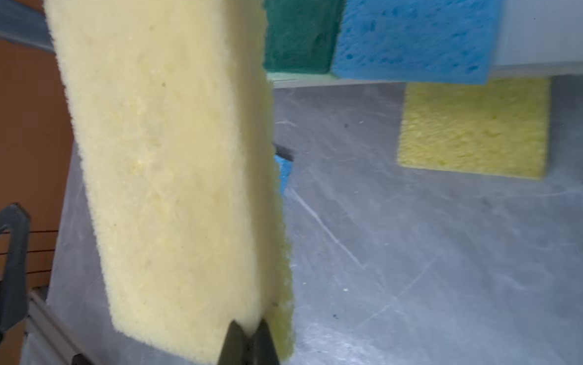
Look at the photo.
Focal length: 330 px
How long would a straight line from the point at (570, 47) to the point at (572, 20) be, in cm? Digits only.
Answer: 1.1
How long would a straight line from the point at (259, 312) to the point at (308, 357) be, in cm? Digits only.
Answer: 22.2
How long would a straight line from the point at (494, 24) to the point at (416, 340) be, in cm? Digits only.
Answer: 18.6
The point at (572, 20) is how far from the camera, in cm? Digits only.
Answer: 15.6
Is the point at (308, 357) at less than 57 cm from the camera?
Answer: yes
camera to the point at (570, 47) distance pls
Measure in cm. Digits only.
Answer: 15.6
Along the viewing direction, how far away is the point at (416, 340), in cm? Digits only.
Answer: 24.6
